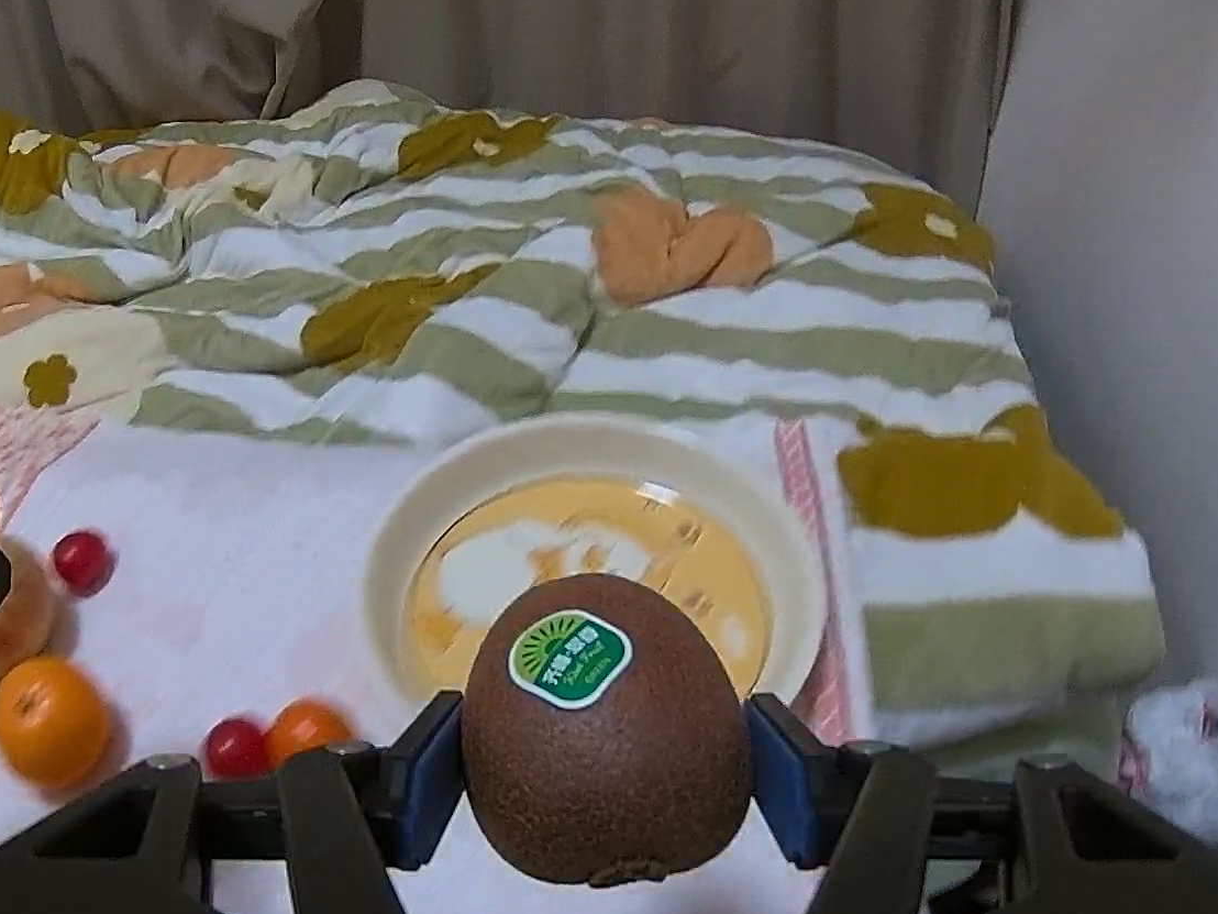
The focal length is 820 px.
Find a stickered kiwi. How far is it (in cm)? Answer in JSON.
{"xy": [607, 730], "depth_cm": 11.5}
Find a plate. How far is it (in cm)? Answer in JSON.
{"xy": [418, 543], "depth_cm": 37.9}
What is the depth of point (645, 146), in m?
1.12
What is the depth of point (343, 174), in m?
1.05
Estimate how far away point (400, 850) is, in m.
0.10
